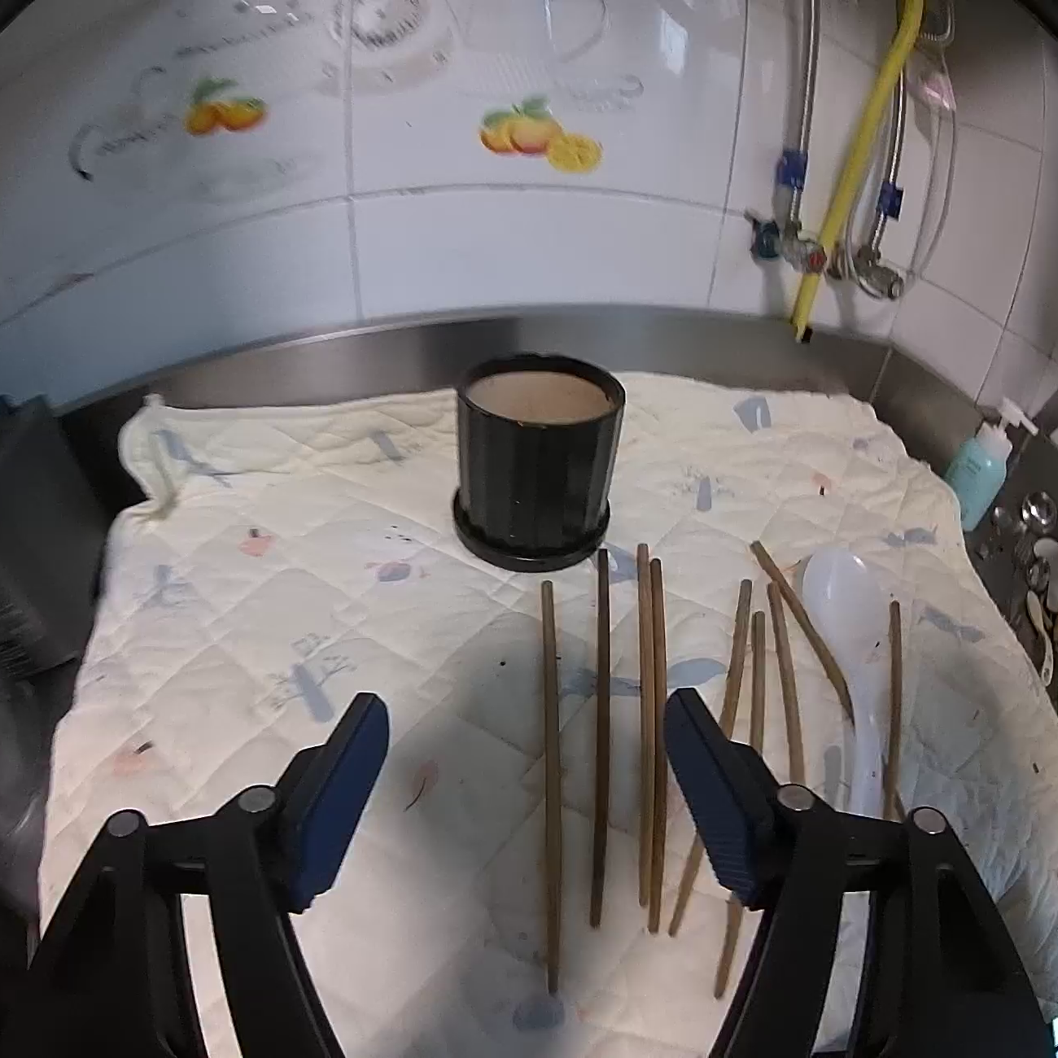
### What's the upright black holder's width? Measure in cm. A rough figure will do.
10

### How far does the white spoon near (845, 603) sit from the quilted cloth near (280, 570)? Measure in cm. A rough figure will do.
41

